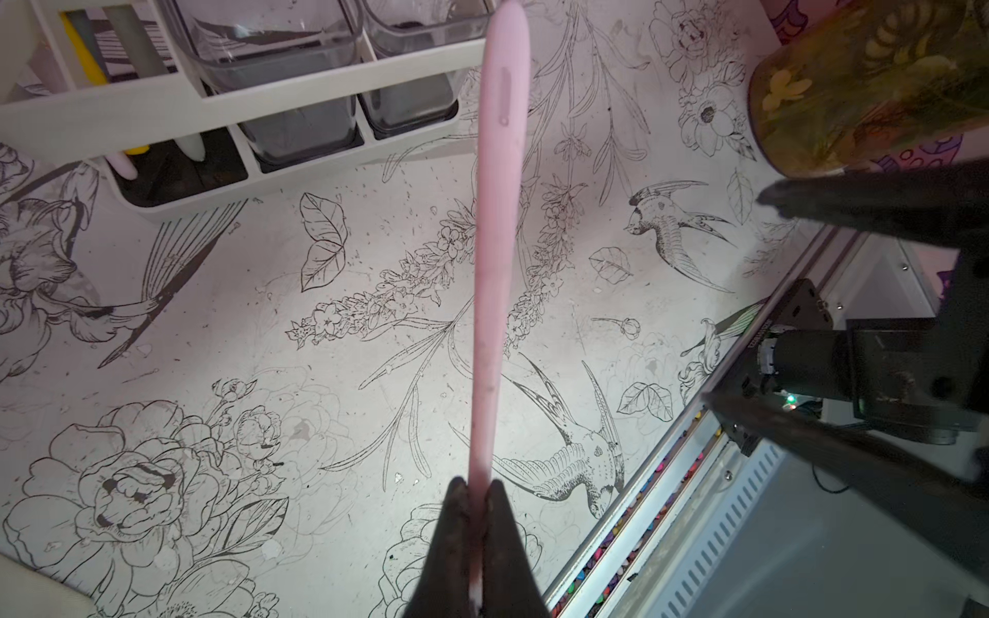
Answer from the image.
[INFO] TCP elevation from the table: 17.5cm
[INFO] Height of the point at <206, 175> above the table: 1.6cm
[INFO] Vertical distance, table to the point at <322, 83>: 10.1cm
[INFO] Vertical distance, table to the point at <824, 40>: 7.7cm
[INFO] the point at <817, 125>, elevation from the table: 5.3cm
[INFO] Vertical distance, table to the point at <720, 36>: 0.0cm
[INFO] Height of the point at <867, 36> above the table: 10.6cm
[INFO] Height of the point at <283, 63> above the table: 10.2cm
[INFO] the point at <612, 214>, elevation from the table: 0.0cm
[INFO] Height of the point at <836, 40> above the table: 8.5cm
